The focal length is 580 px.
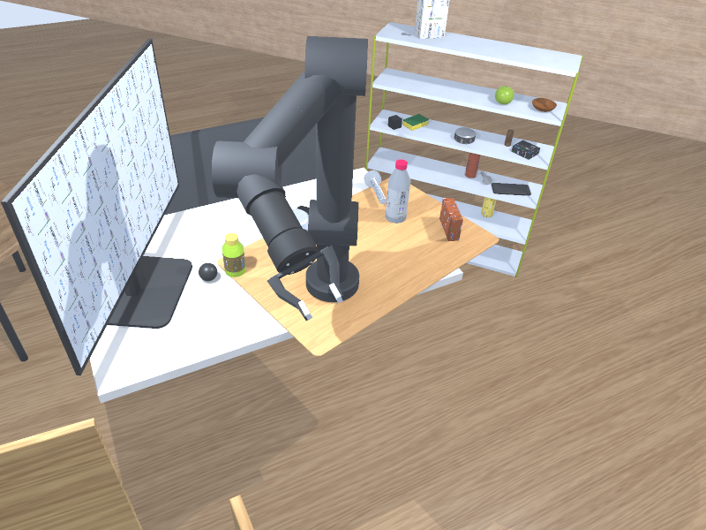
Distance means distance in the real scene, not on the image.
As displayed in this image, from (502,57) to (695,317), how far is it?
1.41m

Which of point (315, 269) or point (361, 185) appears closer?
point (315, 269)

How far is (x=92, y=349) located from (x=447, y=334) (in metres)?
1.57

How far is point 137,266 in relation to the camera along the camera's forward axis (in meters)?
1.26

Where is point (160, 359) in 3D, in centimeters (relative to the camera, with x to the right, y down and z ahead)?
(-38.9, 19.0, 117.7)

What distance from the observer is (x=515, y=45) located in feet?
7.22

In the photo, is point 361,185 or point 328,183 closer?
point 328,183

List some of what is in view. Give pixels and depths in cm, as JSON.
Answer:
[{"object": "box", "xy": [451, 219], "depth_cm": 145.6}, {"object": "monitor", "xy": [103, 214], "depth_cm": 107.9}, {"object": "ball", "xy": [207, 272], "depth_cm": 132.4}, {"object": "bolt", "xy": [374, 184], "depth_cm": 162.1}]

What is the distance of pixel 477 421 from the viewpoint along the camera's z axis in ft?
6.79

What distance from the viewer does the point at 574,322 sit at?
245.4 centimetres

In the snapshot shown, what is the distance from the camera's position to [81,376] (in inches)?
84.58

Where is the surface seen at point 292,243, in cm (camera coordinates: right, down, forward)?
(-9.2, -3.3, 89.0)

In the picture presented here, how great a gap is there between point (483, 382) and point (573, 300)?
655 mm

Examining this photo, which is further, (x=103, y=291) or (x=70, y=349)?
(x=103, y=291)

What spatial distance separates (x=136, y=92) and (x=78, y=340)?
0.51 meters

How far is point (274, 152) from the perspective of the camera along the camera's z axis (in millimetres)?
944

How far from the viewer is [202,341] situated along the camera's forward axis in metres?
1.22

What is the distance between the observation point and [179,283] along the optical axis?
1.33 m
